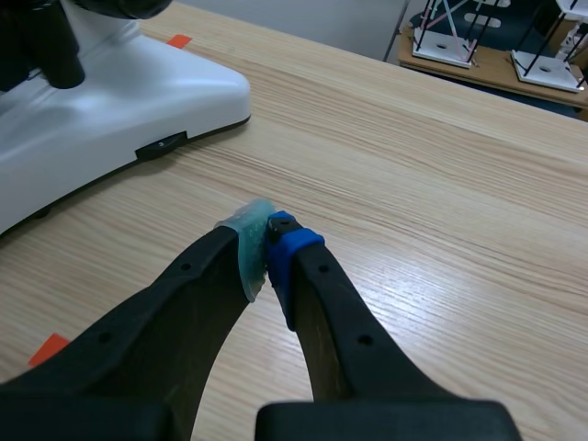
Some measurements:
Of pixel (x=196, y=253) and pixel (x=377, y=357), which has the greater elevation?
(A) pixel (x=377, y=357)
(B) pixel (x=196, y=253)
A

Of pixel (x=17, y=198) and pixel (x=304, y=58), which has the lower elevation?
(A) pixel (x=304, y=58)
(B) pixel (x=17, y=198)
A

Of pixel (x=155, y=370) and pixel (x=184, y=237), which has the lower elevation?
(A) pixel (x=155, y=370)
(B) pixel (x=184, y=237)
B

